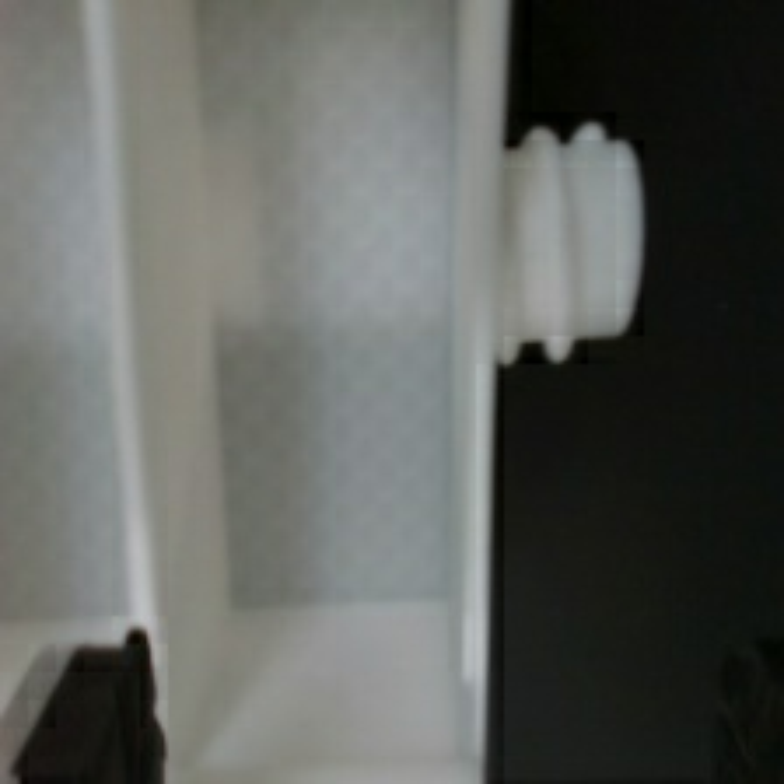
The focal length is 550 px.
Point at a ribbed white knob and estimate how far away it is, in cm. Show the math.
Location: (579, 243)
Edge pixels: (505, 243), (642, 243)
Span in the image = 642 − 505 = 137 px
Real span ≈ 2.3 cm
Distance = focal length × real span ÷ span in the image = 550 × 2.3 ÷ 137 = 9.2 cm
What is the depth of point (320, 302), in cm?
13.5
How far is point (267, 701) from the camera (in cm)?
13.1
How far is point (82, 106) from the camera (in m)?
0.13
